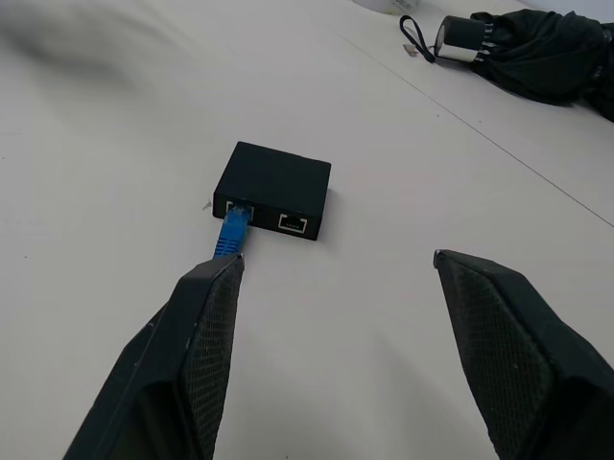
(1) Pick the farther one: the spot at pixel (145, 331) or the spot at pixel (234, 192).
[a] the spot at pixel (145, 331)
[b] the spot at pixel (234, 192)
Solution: [b] the spot at pixel (234, 192)
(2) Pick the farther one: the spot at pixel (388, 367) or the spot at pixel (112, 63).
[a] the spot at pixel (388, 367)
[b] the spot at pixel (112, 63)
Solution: [b] the spot at pixel (112, 63)
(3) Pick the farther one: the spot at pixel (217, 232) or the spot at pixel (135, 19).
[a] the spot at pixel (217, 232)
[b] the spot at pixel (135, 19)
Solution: [b] the spot at pixel (135, 19)
